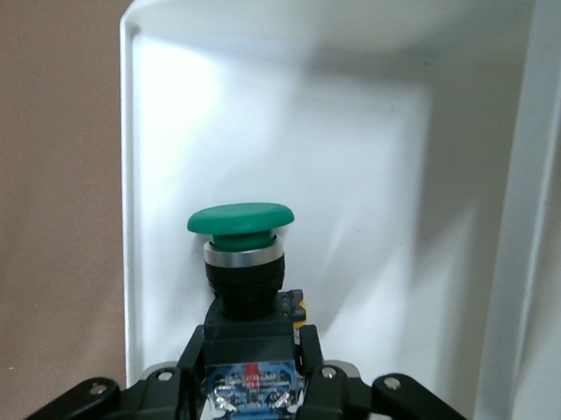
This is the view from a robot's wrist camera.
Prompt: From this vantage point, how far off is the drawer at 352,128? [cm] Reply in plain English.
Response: 16.3 centimeters from the camera.

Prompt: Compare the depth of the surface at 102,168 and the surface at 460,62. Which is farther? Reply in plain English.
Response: The surface at 102,168 is the more distant one.

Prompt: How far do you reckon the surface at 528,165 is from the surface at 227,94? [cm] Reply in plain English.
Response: Straight line: 13.8 centimeters.

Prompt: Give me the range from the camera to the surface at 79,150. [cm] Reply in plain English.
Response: Approximately 22.0 centimeters.

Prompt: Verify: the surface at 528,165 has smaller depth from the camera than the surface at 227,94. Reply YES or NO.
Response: YES

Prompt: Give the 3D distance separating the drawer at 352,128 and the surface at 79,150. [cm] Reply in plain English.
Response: I get 16.6 centimeters.

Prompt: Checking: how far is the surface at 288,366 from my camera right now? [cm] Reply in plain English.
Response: Looks like 12.2 centimeters.

